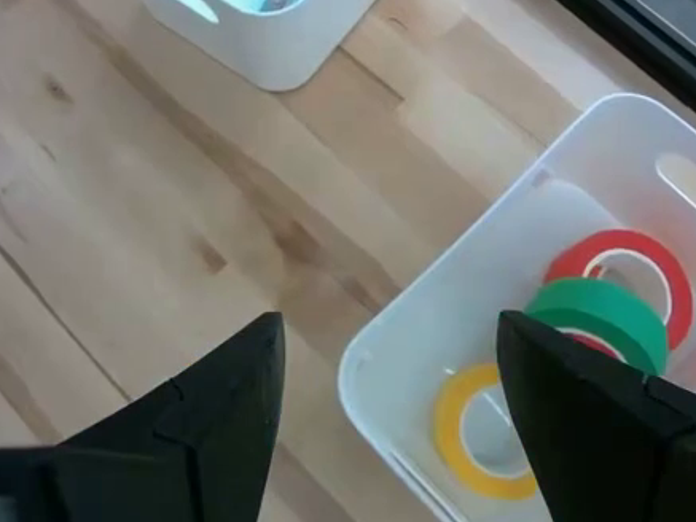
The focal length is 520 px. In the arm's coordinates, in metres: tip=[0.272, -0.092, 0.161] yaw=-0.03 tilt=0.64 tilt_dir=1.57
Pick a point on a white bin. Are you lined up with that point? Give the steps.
White bin: pixel (408, 333)
Spot straight below the gripper: (381, 379)
Offset right in the picture ≈ 0.014 m
Offset up in the picture ≈ 0.023 m
Picture right, in the arm's axes = (cos(yaw), sin(yaw)) = (cos(-0.03), sin(-0.03)) = (1.000, -0.030)
Picture up, in the arm's axes = (-sin(yaw), cos(yaw)) = (0.030, 1.000)
Move = offset right · picture right + offset up · picture up = 0.014 · (1.000, -0.030) + 0.023 · (0.030, 1.000) = (0.015, 0.023) m
New position = tip + move = (0.272, -0.092) + (0.015, 0.023) = (0.287, -0.069) m
Length of the move = √(0.015² + 0.023²) = 0.027 m
Lined up (within 0.02 m)? 0.027 ≥ 0.02, so no
